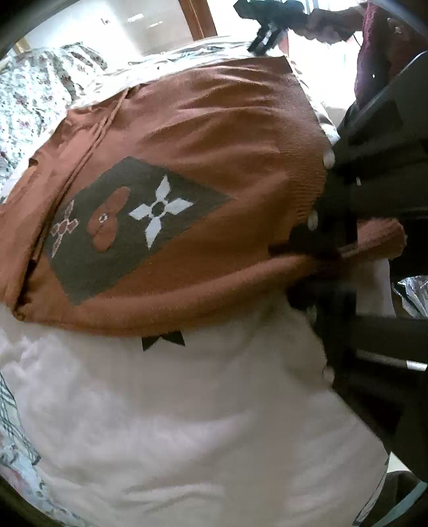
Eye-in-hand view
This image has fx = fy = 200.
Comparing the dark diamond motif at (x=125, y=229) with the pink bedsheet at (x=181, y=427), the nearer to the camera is the pink bedsheet.
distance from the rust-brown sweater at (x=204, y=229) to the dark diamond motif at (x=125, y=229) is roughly 7.2 cm
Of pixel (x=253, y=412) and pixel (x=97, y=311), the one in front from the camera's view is pixel (x=253, y=412).
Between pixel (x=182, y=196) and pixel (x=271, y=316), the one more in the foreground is pixel (x=271, y=316).
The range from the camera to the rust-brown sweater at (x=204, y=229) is 14.2 cm.
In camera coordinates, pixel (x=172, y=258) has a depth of 14.3 cm.
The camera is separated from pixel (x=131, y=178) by 18.2 cm.
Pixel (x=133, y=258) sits 14.8 cm from the camera.
